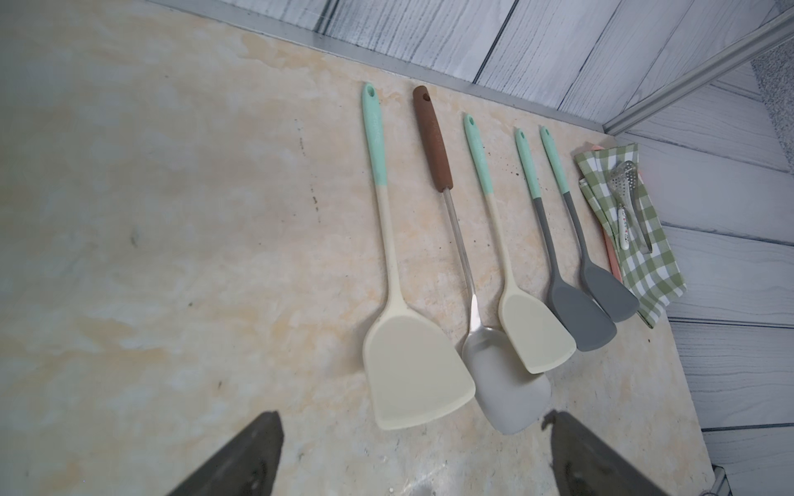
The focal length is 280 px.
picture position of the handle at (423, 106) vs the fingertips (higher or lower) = Higher
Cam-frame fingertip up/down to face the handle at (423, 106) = Up
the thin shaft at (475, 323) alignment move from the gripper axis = Right: 78 mm, down: 109 mm
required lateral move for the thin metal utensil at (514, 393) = Right
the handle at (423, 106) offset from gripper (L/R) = Right: 20 mm
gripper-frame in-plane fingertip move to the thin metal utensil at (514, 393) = Right: 108 mm, down: 149 mm
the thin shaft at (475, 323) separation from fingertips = 230 mm
